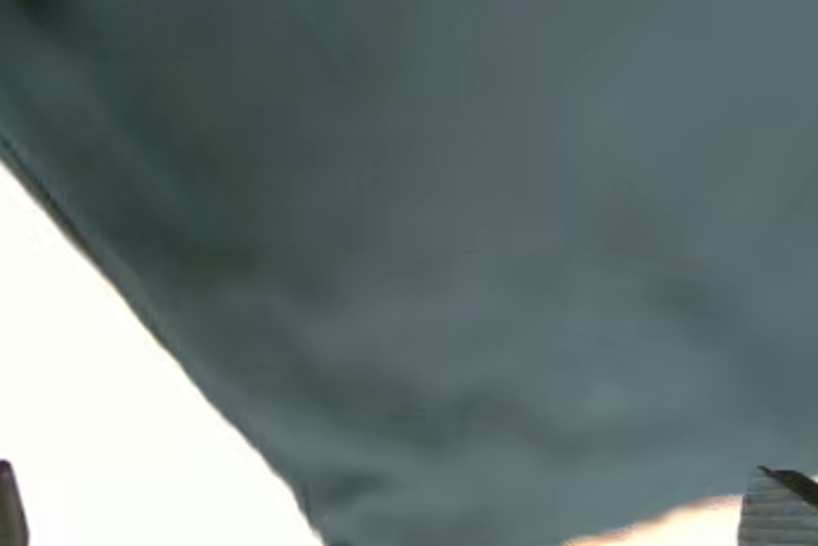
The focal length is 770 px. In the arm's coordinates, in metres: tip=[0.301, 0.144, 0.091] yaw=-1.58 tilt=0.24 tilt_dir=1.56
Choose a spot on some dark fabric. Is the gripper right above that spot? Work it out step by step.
Dark fabric: at (582, 124)
Where the gripper would land: (501, 194)
Offset right in the picture: about 0.017 m
Offset up in the picture: about 0.019 m
Picture right, in the arm's axes = (cos(yaw), sin(yaw)) = (cos(-1.58), sin(-1.58)) = (-0.009, -1.000)
Picture up, in the arm's axes = (-sin(yaw), cos(yaw)) = (1.000, -0.009)
Move = offset right * picture right + offset up * picture up = 0.017 * (-0.009, -1.000) + 0.019 * (1.000, -0.009) = (0.019, -0.017) m
New position = tip + move = (0.301, 0.144) + (0.019, -0.017) = (0.320, 0.127) m
Length of the move = sqrt(0.019^2 + (-0.017)^2) = 0.025 m
Lined up (within 0.02 m)? 0.025 >= 0.02, so no
